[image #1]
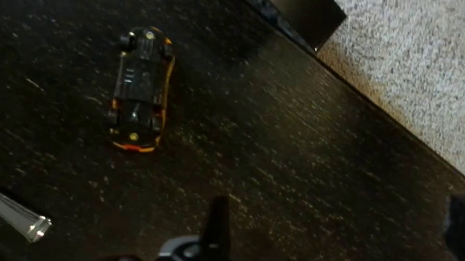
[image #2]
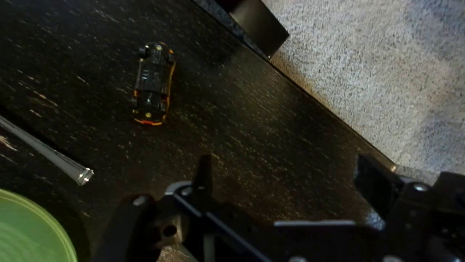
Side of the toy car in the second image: left.
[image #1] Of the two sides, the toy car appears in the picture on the left.
